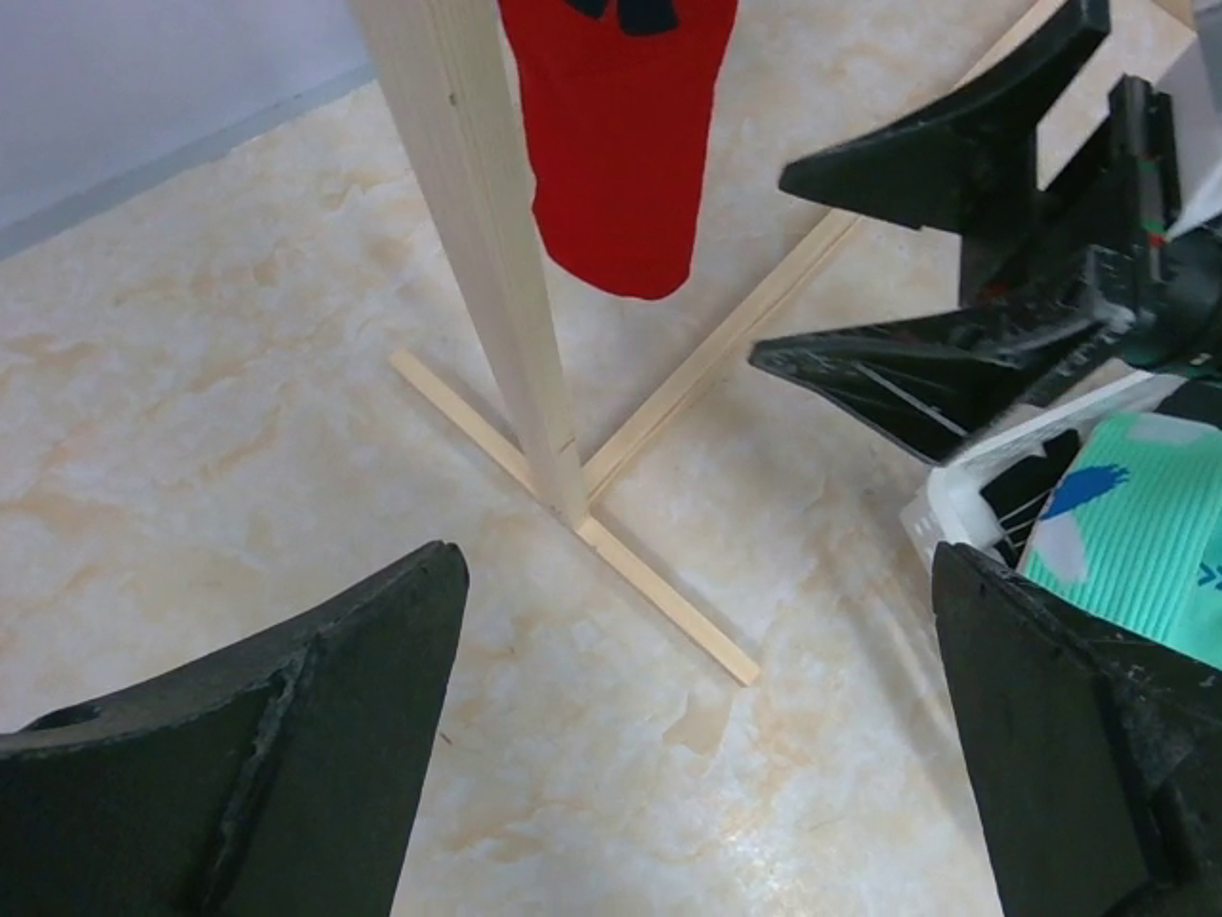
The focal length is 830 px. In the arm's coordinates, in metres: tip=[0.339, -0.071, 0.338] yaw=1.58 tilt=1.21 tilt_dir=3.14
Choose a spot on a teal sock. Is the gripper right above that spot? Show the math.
Teal sock: at (1135, 553)
Going straight down, the gripper lands at: (667, 687)
Offset right in the image ≈ 0.243 m
Offset up in the image ≈ 0.066 m
Image right, in the arm's axes = (cos(yaw), sin(yaw)) = (cos(1.58), sin(1.58)) = (-0.009, 1.000)
Image up, in the arm's axes = (-sin(yaw), cos(yaw)) = (-1.000, -0.009)
Move = offset right · image right + offset up · image up = 0.243 · (-0.009, 1.000) + 0.066 · (-1.000, -0.009) = (-0.068, 0.242) m
Target = tip + move = (0.339, -0.071) + (-0.068, 0.242) = (0.271, 0.171) m
Distance to move = √((-0.068)² + 0.242²) = 0.251 m
Lined up (within 0.02 m)? 0.251 ≥ 0.02, so no
